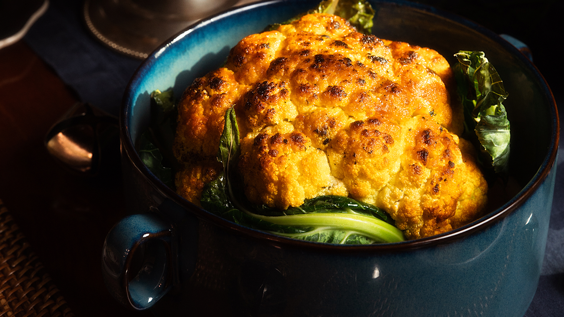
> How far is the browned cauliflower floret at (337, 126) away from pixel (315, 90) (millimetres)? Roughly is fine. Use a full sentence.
The segment joining the browned cauliflower floret at (337, 126) and pixel (315, 90) has a length of 25 millimeters.
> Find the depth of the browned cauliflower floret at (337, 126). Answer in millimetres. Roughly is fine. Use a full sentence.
The camera depth at the browned cauliflower floret at (337, 126) is 409 millimeters.
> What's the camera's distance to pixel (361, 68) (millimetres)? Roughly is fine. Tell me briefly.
In camera coordinates, pixel (361, 68) has a depth of 429 millimeters.
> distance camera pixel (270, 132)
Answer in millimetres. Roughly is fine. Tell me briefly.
Looking through the camera, pixel (270, 132) is about 413 millimeters away.
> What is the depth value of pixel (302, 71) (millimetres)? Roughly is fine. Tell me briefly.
Along the camera's viewing axis, pixel (302, 71) is 426 millimeters out.
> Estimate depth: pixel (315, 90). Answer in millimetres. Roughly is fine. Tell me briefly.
The distance from the camera to pixel (315, 90) is 419 millimeters.
